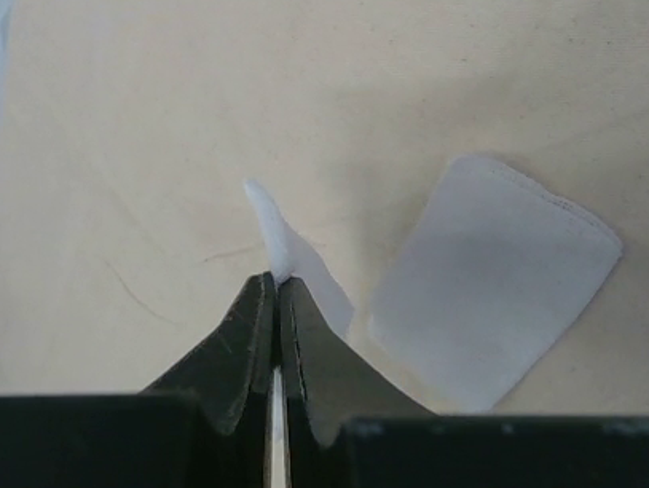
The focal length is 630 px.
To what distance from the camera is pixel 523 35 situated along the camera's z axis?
15.7 centimetres

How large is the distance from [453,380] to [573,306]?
0.045 meters

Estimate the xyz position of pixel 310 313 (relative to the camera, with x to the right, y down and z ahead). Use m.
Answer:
(-0.003, 0.013, 0.117)

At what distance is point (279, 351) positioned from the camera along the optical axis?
0.108 meters

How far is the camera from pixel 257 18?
211mm

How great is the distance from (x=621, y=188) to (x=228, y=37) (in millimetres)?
140

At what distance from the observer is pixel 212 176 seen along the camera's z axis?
0.798 ft

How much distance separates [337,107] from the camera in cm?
19.8

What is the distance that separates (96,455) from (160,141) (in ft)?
0.793

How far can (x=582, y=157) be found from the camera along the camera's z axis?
15.5 centimetres

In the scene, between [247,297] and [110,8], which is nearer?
[247,297]

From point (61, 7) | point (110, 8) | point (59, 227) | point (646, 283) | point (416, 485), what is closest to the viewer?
point (416, 485)

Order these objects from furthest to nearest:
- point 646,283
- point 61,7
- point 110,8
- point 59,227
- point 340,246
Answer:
point 59,227 > point 61,7 > point 110,8 > point 340,246 > point 646,283

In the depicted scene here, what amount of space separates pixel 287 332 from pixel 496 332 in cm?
9.2

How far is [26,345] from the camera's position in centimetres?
39.5

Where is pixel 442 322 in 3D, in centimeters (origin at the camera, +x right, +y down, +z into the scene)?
(3.5, 2.3, 19.1)

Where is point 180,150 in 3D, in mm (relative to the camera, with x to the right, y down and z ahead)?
(-59, -38, 253)

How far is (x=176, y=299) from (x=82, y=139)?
9.5 cm

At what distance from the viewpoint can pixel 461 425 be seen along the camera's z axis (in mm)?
34

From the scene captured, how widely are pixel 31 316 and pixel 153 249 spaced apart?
0.154 meters

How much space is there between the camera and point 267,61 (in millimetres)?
212

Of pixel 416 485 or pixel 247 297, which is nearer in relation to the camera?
pixel 416 485

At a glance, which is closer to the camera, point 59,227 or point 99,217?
point 99,217
